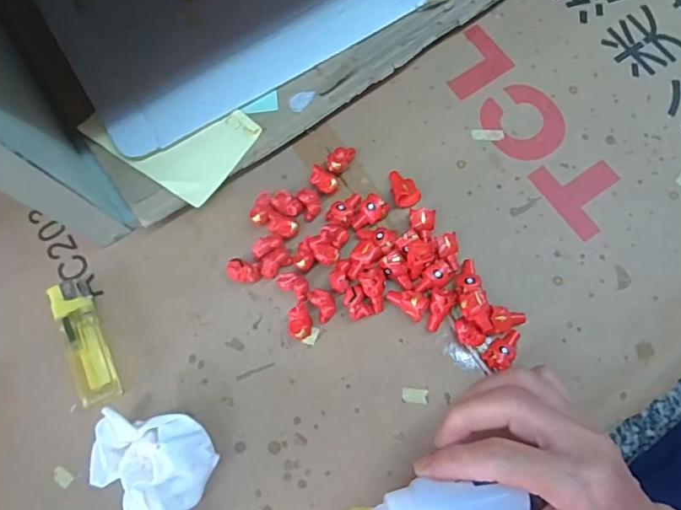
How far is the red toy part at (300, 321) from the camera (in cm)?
31.4
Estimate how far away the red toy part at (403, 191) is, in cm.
33.8
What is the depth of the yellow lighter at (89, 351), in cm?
31.4
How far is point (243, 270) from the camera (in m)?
0.32
